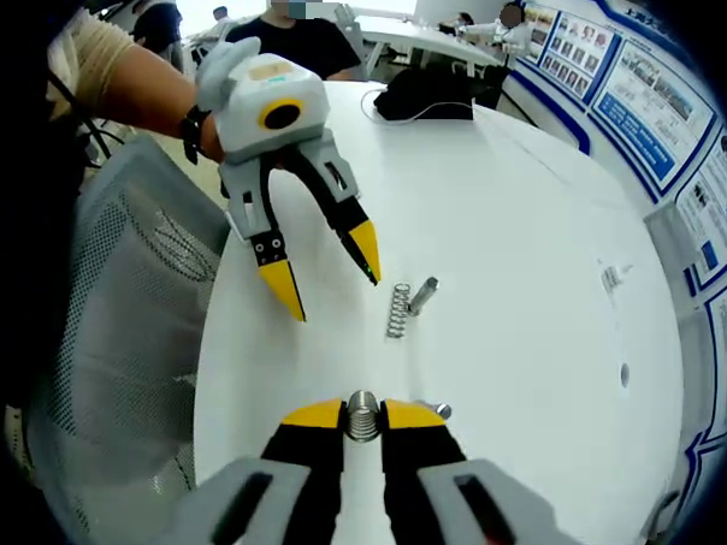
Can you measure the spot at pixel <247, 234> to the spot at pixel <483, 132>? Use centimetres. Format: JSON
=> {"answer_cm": 52.1}
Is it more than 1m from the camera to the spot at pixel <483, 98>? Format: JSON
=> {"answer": true}
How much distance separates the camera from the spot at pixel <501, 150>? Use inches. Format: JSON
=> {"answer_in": 16.4}
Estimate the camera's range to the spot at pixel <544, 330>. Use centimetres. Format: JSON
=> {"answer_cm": 24.6}
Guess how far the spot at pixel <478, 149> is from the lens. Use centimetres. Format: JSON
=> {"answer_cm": 40.4}
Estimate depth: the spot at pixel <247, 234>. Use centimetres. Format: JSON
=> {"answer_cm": 16.1}
